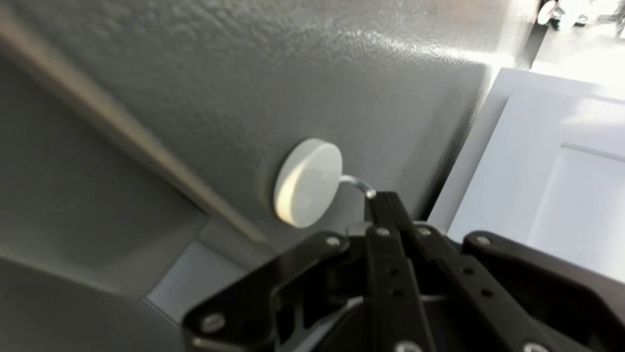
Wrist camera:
I need to know which is nearer the camera, point x=539, y=59 or point x=115, y=187.
=> Point x=115, y=187.
Can you tell how far point x=136, y=216 is from the camera in centimeters? No need to be exact.
=> About 10 centimetres.
please estimate depth for point x=99, y=90
Give it in centimeters. No need to be exact.
=> About 7 centimetres.
Tell me the distance between the camera and point x=351, y=155. Give it in centimeters. No need to be exact.
=> About 17 centimetres.
How far back from the lens is point x=159, y=161 in centimeters? No need to be exact.
=> About 9 centimetres.
